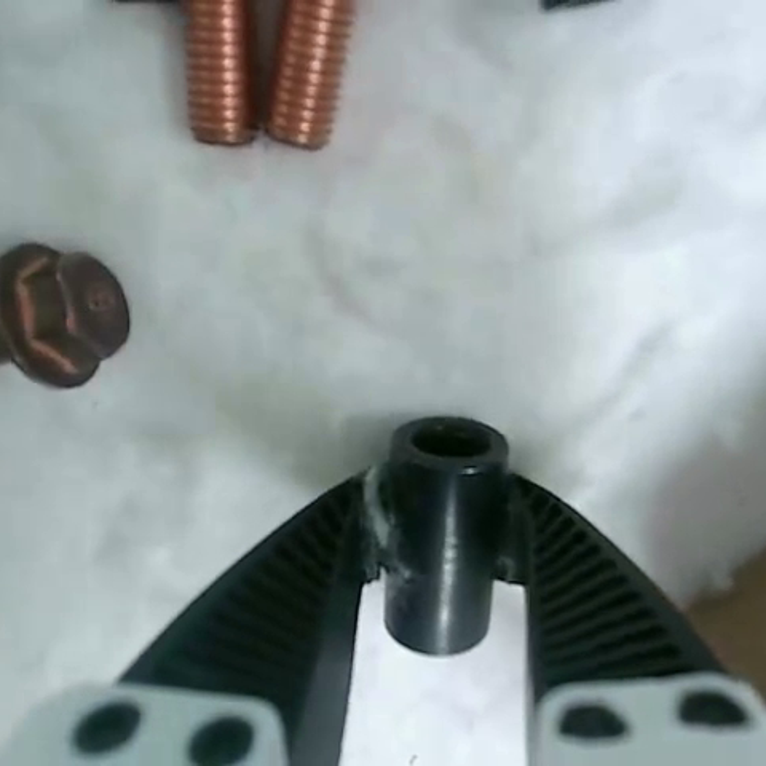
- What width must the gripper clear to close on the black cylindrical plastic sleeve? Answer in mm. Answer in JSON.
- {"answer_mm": 19}
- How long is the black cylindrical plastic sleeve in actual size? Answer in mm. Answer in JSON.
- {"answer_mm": 41}
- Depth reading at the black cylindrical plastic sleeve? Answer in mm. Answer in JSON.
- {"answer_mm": 118}
